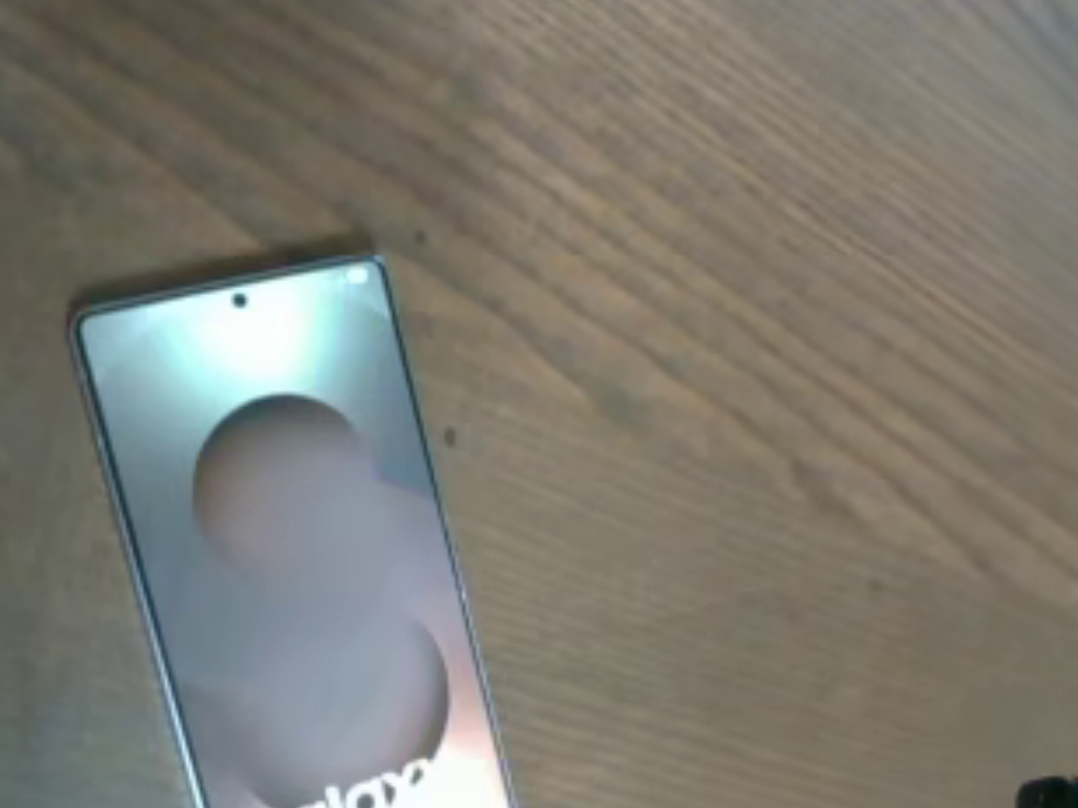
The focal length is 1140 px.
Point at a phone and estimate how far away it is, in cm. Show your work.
Pixel: (246, 379)
Endpoints: (157, 649), (459, 574)
Apparent size = √((459 - 157)² + (649 - 574)²) = 311 px
Real size ≈ 7.6 cm
Depth = focal length · real size / apparent size = 1140 · 7.6 / 311 = 27.9 cm
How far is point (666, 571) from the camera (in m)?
0.34
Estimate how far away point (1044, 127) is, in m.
0.44
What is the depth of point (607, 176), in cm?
33.2
